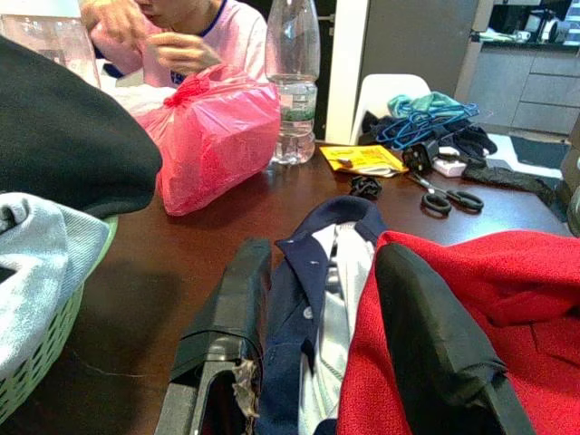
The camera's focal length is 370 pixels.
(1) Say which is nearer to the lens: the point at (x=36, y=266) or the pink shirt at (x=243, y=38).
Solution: point at (x=36, y=266)
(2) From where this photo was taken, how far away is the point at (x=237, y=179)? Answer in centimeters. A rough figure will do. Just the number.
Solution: 45
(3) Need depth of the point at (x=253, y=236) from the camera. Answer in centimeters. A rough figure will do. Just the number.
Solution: 38
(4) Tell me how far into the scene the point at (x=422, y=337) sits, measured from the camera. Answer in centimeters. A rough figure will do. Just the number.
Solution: 7
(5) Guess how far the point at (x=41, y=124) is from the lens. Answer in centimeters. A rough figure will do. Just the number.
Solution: 17
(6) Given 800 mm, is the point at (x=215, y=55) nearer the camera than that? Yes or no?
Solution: yes
